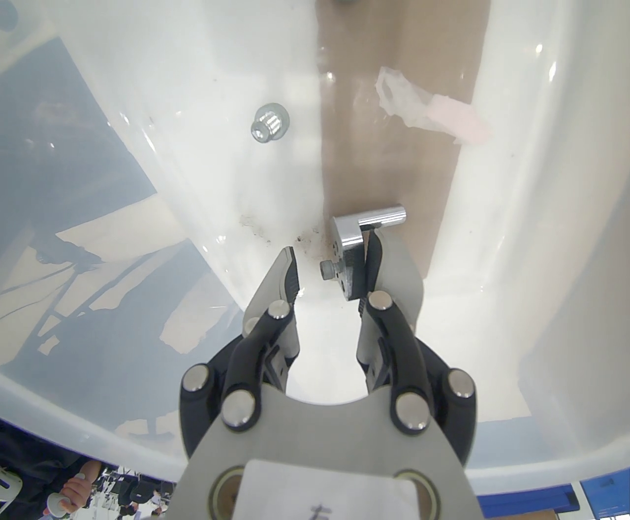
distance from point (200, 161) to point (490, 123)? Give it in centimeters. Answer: 12.8 centimeters
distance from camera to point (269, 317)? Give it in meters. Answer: 0.085 meters
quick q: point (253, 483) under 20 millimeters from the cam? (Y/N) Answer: N
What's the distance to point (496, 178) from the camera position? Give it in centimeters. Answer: 11.2 centimeters
